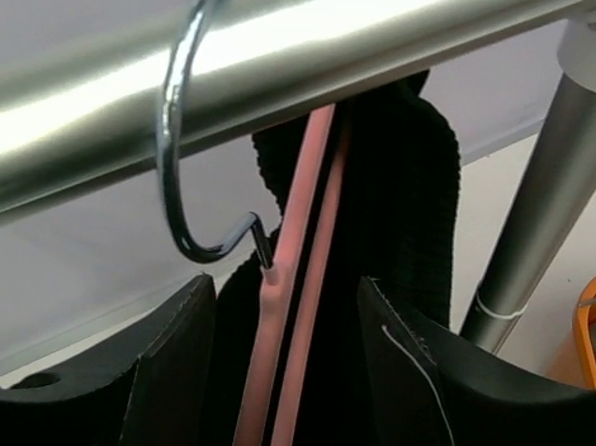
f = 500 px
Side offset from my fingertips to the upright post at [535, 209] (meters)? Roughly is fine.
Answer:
0.07 m right
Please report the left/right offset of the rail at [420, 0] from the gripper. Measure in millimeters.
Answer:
18 mm right
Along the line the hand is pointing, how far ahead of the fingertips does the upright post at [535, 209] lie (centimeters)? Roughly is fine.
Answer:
About 2 cm
